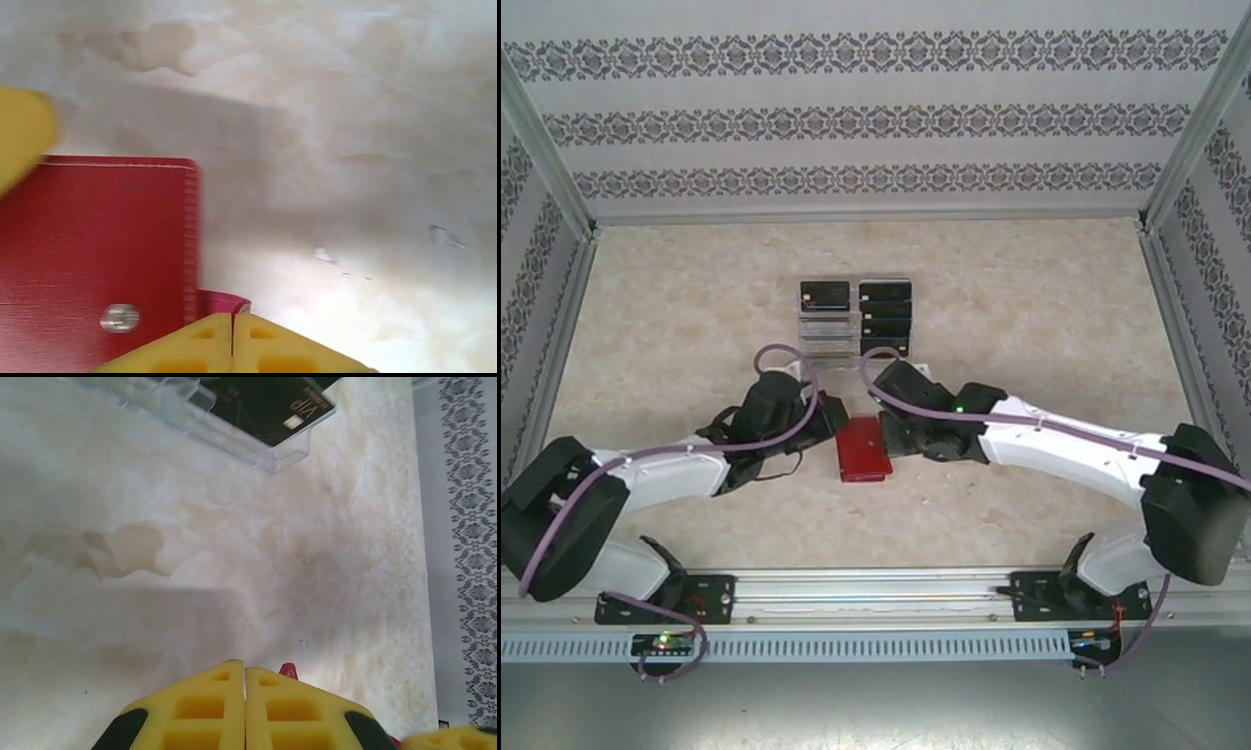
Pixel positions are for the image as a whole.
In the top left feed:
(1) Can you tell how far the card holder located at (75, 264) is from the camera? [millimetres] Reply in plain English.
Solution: Relative to the camera, the card holder located at (75, 264) sits at a depth of 111 mm.
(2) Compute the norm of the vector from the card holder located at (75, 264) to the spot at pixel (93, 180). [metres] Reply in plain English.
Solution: The Euclidean distance from the card holder located at (75, 264) to the spot at pixel (93, 180) measures 0.025 m.
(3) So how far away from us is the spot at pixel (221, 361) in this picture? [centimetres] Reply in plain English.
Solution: In camera coordinates, the spot at pixel (221, 361) has a depth of 6.8 cm.
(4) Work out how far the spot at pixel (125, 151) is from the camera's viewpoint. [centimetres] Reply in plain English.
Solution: Seen from the camera, the spot at pixel (125, 151) lies at a depth of 19.2 cm.
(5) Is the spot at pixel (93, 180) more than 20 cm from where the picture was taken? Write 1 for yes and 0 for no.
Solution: 0
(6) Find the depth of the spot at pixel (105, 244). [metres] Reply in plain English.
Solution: In camera coordinates, the spot at pixel (105, 244) has a depth of 0.111 m.
